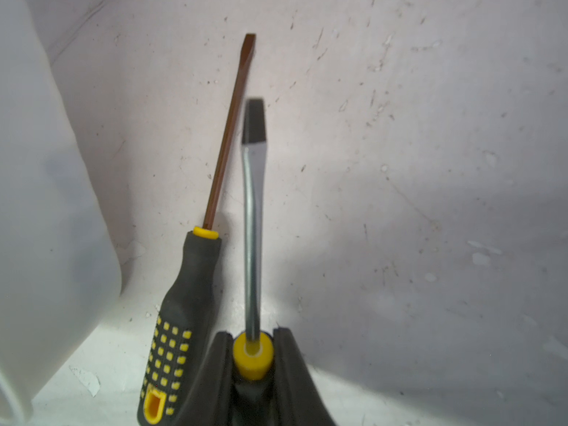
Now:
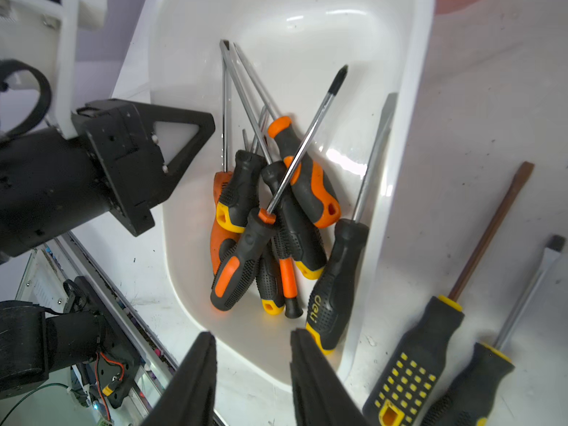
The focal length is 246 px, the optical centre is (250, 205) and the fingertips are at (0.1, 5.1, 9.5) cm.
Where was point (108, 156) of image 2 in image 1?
out of view
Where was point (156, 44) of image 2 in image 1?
out of view
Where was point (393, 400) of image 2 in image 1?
[154, 382]
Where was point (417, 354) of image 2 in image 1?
[168, 311]
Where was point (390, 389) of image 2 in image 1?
[150, 369]
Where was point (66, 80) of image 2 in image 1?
out of view
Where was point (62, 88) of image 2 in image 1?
out of view
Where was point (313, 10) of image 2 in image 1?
out of view
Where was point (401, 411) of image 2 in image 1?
[162, 392]
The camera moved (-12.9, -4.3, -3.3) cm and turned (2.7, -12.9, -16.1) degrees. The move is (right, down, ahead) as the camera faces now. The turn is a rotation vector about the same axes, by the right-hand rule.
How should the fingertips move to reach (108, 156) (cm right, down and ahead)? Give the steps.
Match in image 1: out of view, so can't triangulate
Estimated depth ≈ 13.7 cm
Right of the camera ≈ -8.0 cm
Down from the camera ≈ -2.5 cm
Offset = (right, down, depth) − fingertips = (-8.0, -2.5, 13.7) − (0.1, 5.1, 9.5) = (-8.1, -7.6, 4.2) cm
Is that point where the fingertips would close? no
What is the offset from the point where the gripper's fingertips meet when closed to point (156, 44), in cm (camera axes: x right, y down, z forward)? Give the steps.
Match in image 1: out of view, so can't triangulate
Estimated depth ≈ 17.3 cm
Right of the camera ≈ -6.6 cm
Down from the camera ≈ -10.6 cm
Offset = (right, down, depth) − fingertips = (-6.6, -10.6, 17.3) − (0.1, 5.1, 9.5) = (-6.7, -15.7, 7.8) cm
Is that point where the fingertips would close? no
